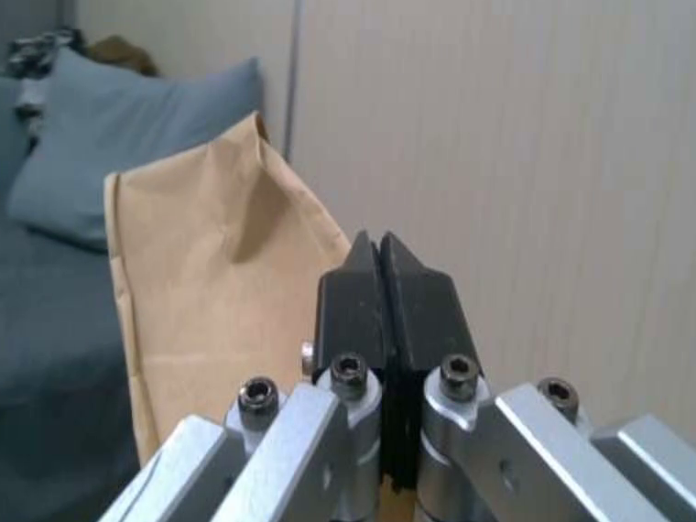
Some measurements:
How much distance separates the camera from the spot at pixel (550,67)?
The spot at pixel (550,67) lies at roughly 672 mm from the camera.
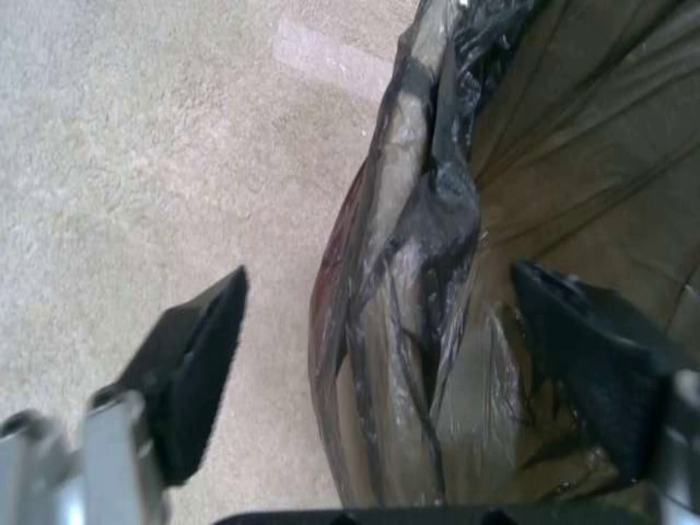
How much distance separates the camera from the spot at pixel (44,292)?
The spot at pixel (44,292) lies at roughly 292 mm from the camera.
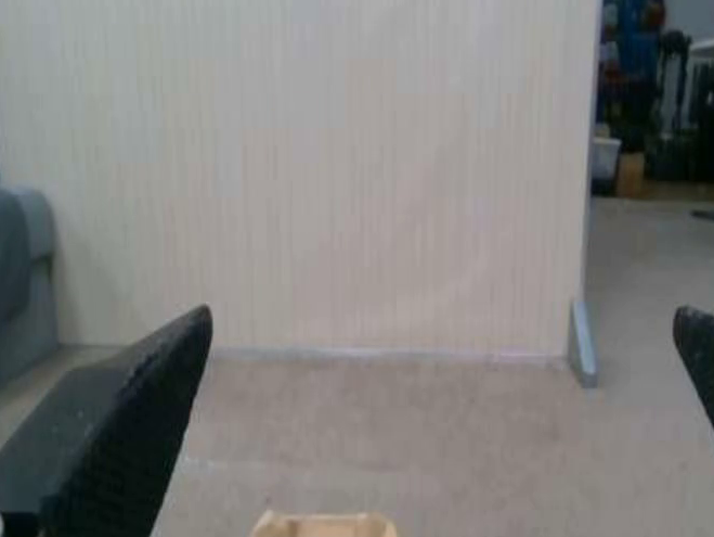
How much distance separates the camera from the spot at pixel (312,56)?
The spot at pixel (312,56) lies at roughly 1144 mm from the camera.
